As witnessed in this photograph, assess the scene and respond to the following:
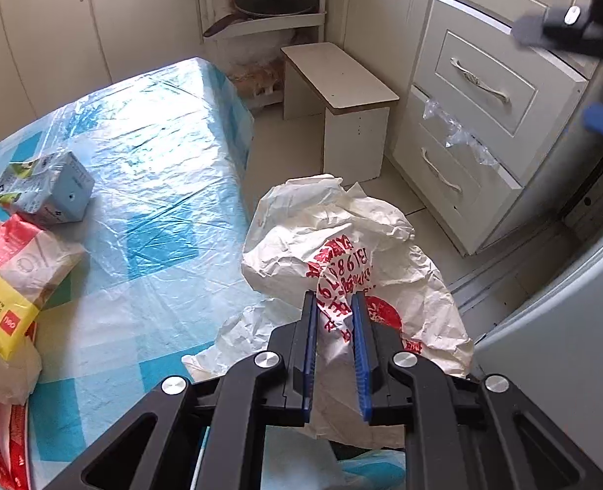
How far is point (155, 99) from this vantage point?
0.982ft

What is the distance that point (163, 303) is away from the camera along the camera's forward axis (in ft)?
0.560

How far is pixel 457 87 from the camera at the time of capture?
44.4cm

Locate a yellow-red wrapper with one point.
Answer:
[3,289]

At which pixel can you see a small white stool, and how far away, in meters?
(342, 102), 0.580 meters

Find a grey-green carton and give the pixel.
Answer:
(47, 195)

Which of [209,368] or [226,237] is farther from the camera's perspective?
[226,237]

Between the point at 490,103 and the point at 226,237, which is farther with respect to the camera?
the point at 490,103

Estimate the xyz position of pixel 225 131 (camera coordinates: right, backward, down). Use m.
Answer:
(-0.075, -0.271, -0.107)

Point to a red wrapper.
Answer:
(18,456)

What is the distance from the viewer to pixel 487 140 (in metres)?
0.433

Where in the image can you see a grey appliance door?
(593,323)

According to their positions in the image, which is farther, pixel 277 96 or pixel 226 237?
pixel 277 96

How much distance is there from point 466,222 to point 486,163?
0.509ft

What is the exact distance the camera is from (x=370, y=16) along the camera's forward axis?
579mm

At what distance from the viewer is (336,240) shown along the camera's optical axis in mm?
129

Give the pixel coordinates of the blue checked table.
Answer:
(160,180)

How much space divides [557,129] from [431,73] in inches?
11.37

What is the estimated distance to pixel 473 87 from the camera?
0.408 metres

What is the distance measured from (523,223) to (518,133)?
1.114ft

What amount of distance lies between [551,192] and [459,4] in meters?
0.465

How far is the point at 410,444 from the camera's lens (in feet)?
0.168

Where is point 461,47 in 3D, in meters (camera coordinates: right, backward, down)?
(0.271, -0.391, -0.342)
